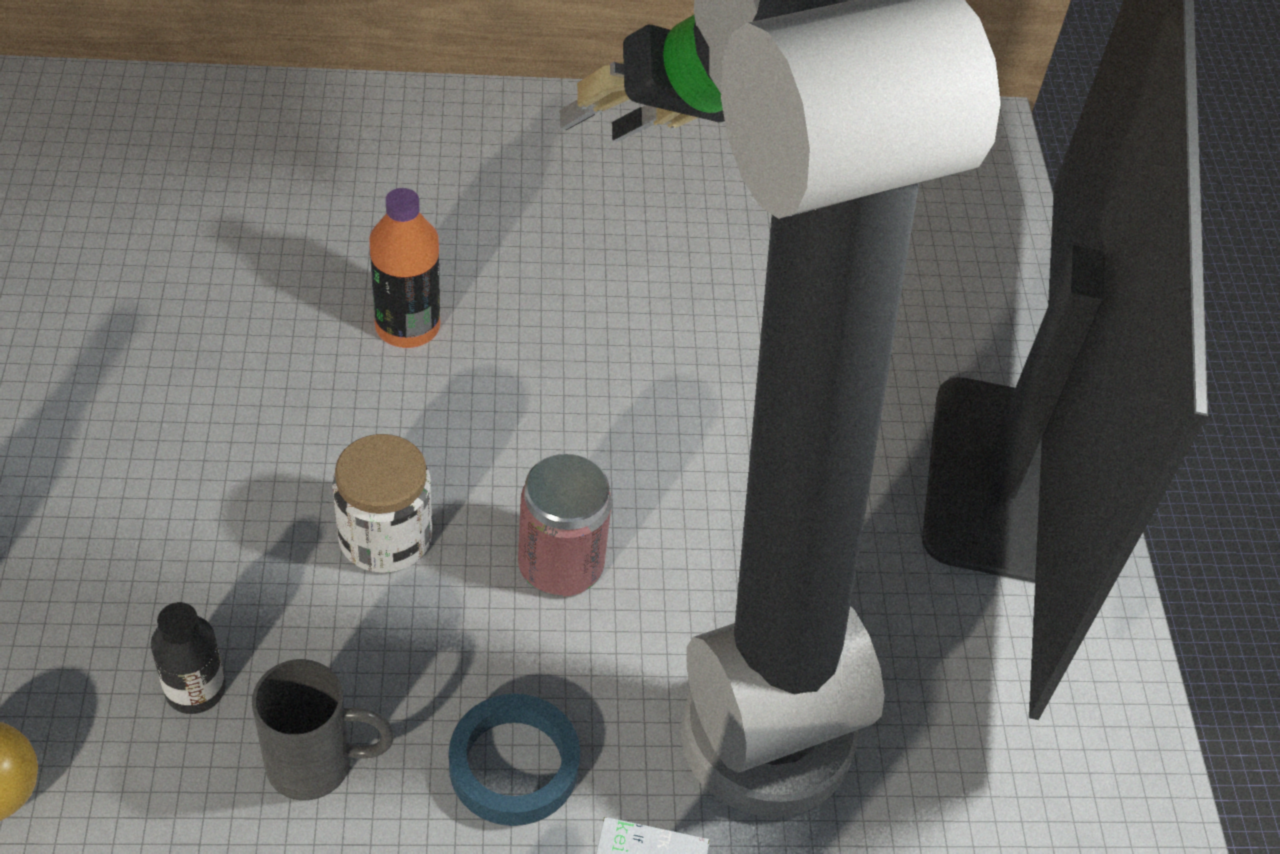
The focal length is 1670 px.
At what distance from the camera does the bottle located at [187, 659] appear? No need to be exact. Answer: 128 cm
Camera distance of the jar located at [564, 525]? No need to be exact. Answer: 135 cm
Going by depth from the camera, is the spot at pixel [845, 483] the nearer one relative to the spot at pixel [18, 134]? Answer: Yep
